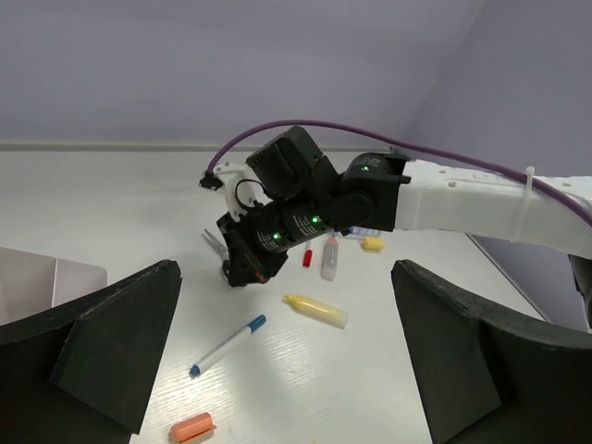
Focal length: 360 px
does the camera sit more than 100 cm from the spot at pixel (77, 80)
No
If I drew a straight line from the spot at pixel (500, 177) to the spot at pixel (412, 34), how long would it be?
60.5 cm
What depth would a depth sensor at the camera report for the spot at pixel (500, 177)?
33.1 cm
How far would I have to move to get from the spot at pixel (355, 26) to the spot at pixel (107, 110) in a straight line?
50.0 cm
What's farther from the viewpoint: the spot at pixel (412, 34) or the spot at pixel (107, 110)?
The spot at pixel (412, 34)
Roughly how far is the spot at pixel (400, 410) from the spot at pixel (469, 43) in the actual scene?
82.3 cm
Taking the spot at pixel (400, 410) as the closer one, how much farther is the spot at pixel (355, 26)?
23.9 cm
